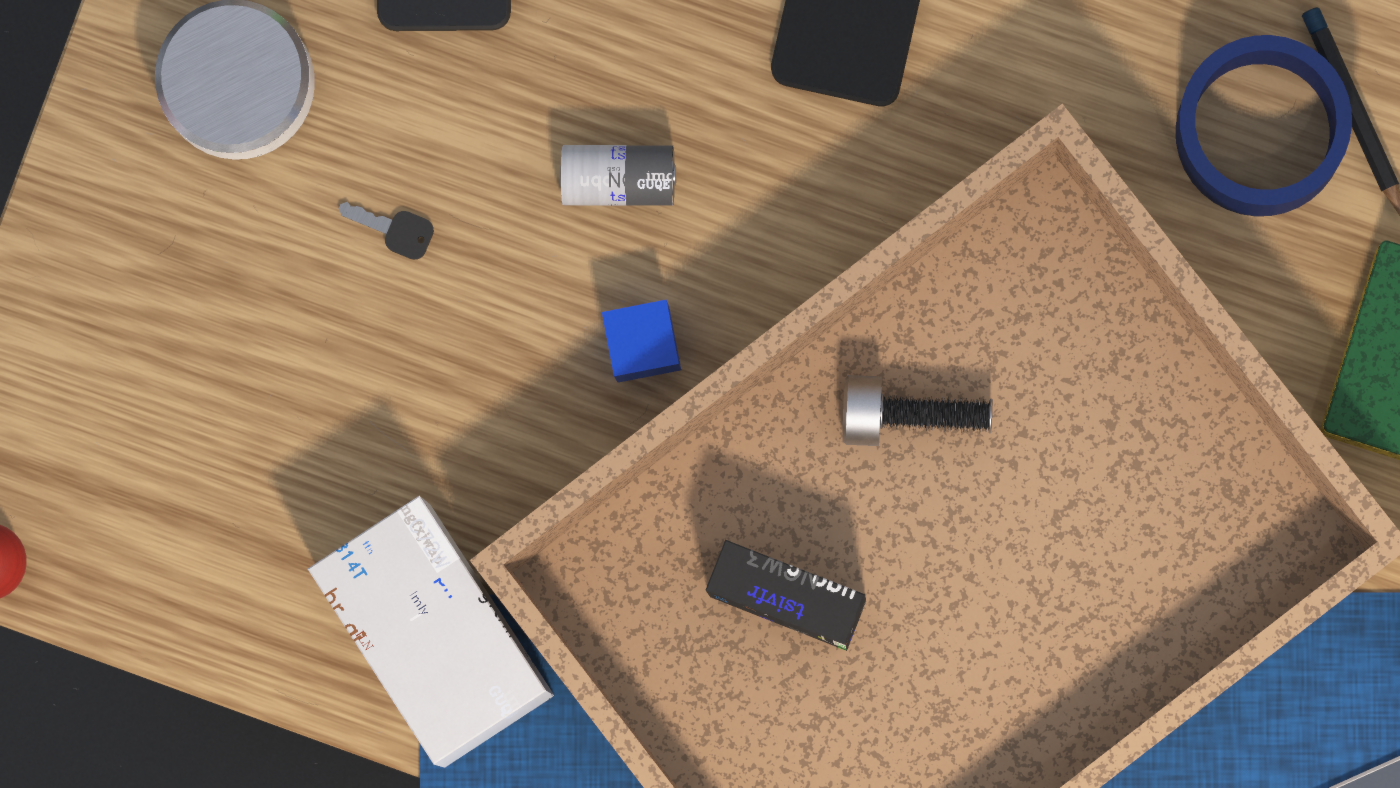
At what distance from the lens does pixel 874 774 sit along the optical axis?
291.0 cm

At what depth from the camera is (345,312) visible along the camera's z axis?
2.951 meters

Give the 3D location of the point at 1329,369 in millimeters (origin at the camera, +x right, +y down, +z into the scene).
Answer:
(344, -13, 2927)

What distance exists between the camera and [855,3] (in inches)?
116.06

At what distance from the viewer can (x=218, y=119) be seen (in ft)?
9.609

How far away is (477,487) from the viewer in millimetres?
2939

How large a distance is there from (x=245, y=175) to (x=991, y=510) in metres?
0.451

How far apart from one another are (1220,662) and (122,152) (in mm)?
666

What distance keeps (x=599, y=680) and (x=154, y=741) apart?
2.367ft

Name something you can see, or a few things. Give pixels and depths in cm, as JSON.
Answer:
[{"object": "box", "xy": [430, 632], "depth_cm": 286.1}, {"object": "can", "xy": [234, 79], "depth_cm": 293.1}]

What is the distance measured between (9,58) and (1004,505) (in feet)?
3.223

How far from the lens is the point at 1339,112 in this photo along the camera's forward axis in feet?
9.487

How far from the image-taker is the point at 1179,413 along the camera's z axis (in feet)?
9.587

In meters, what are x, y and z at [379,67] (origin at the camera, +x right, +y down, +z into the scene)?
(-0.177, -0.181, 2.964)

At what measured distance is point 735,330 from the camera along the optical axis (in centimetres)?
294.2
